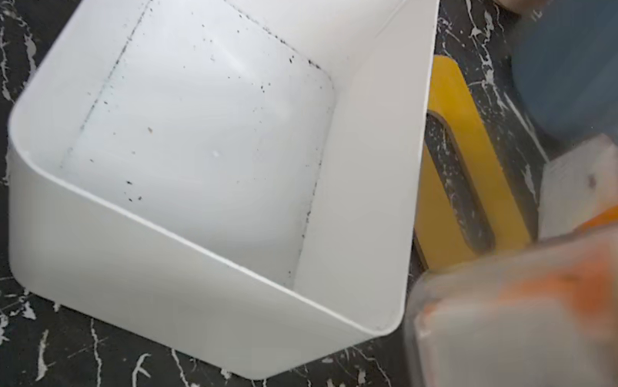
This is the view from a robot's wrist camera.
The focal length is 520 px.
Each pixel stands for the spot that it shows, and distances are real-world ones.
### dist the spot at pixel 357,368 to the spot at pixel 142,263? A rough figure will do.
Approximately 0.15 m.

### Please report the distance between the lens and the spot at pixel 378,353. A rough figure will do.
I'd say 0.28 m.

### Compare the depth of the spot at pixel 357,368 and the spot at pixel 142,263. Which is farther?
Looks like the spot at pixel 357,368.

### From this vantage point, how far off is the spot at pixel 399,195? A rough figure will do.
It's roughly 0.23 m from the lens.

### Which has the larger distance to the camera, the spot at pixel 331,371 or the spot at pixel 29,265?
The spot at pixel 331,371.

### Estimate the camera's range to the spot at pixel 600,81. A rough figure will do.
It's about 0.42 m away.

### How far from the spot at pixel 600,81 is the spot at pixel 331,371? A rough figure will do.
Around 0.33 m.

